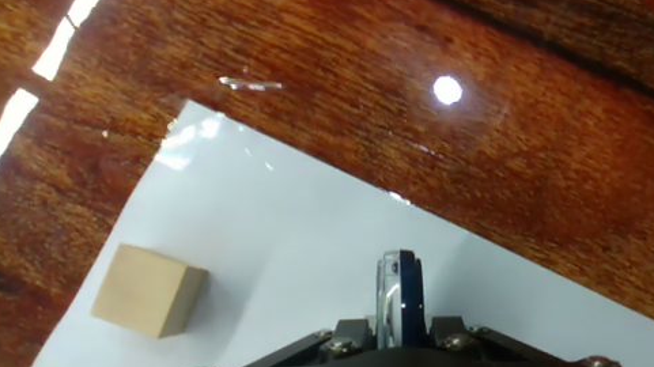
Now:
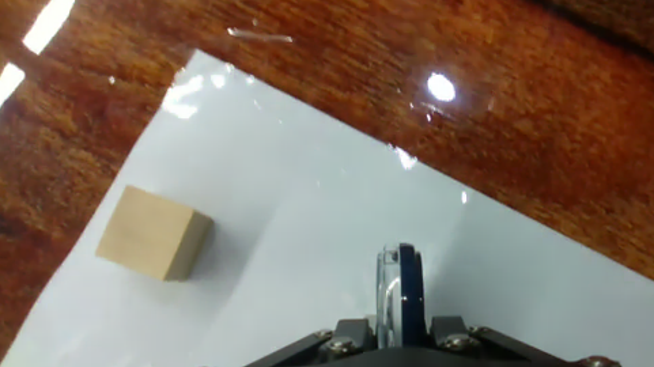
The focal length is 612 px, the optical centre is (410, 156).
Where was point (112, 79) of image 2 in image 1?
[105, 132]
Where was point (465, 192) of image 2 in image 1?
[460, 233]
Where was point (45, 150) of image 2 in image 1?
[42, 206]
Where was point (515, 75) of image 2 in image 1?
[507, 112]
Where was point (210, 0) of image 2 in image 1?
[200, 49]
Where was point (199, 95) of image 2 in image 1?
[191, 146]
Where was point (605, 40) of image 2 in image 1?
[597, 73]
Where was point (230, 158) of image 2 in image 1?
[223, 207]
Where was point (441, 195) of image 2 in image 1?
[435, 237]
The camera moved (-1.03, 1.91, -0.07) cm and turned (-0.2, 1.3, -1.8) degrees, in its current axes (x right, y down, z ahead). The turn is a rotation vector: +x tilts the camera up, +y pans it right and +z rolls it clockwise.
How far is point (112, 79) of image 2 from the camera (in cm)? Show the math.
In image 1: (105, 132)
Lens distortion: small
Without the rotation = (105, 132) rotated by (0.2, -1.3, 1.8) degrees = (88, 120)
Disparity in y = 120 - 79 = 41 px
Pixels from centre = 120 - 156 = -36 px
Depth = (focal length × move down - pixels from centre × move ahead) / disparity = (612 × 1.91 - (-36) × (-0.07)) / 41 = (1168.92 - 2.52) / 41 = 1166.4 / 41 = 28.4 cm
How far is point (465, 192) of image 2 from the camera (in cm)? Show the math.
In image 1: (460, 233)
Lens distortion: small
Without the rotation = (460, 233) rotated by (0.2, -1.3, 1.8) degrees = (444, 232)
Disparity in y = 232 - 192 = 40 px
Pixels from centre = 232 - 156 = 76 px
Depth = (focal length × move down - pixels from centre × move ahead) / disparity = (612 × 1.91 - 76 × (-0.07)) / 40 = (1168.92 - (-5.32)) / 40 = 1174.24 / 40 = 29.4 cm
